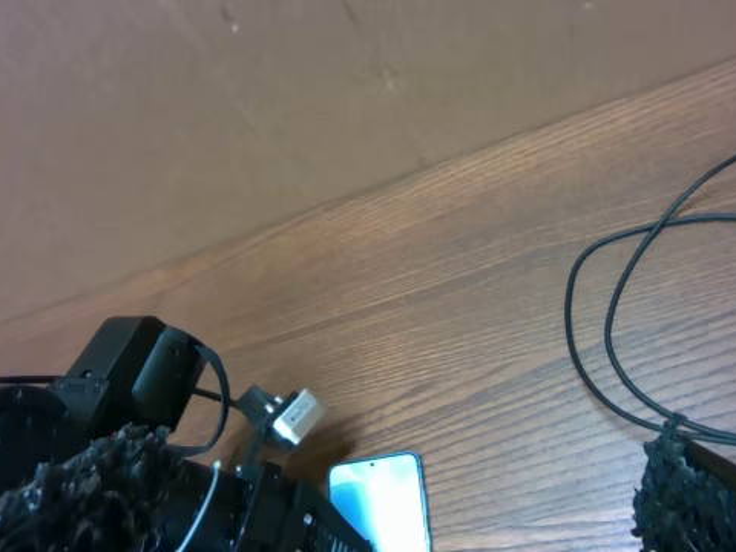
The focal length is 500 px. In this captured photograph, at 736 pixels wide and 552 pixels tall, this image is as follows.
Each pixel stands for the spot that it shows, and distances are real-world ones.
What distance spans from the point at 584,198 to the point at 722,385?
0.201m

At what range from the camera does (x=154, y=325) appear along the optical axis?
325 mm

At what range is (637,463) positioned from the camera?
32.3cm

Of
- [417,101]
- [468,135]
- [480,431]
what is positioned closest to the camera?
[480,431]

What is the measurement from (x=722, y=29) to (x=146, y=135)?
574 millimetres

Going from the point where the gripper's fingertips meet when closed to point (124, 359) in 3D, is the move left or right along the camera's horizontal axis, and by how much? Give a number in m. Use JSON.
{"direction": "left", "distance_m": 0.151}

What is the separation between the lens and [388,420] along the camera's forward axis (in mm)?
425

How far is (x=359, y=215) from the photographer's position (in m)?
0.574

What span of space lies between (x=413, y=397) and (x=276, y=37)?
33.9cm

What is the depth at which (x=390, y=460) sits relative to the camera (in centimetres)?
39.9

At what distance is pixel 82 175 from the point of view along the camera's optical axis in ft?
1.873

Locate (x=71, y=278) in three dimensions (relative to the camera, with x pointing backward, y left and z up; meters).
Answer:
(-0.715, 0.405, -0.003)

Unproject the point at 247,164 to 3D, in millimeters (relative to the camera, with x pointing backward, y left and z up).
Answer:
(-562, 131, 123)

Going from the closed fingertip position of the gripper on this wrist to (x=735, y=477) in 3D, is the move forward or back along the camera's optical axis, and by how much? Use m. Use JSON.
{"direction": "back", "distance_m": 0.027}

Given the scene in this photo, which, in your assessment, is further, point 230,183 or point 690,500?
point 230,183

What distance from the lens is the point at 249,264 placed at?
2.024ft

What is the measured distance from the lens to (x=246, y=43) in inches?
17.80

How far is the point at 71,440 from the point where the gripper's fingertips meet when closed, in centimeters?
23.0

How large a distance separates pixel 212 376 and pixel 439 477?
280 millimetres

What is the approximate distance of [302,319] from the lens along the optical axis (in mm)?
530

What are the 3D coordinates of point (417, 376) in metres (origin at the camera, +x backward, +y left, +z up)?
(-0.434, -0.044, -0.088)

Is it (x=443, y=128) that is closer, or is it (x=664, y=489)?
(x=664, y=489)

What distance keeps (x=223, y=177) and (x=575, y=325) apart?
40.8 cm

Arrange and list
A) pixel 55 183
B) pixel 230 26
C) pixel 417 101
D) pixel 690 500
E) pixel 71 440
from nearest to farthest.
1. pixel 690 500
2. pixel 71 440
3. pixel 230 26
4. pixel 417 101
5. pixel 55 183

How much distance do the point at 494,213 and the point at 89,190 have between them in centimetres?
45.2

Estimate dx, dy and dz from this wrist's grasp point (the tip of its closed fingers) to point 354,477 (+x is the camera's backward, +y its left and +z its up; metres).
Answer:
(-0.312, 0.018, -0.129)
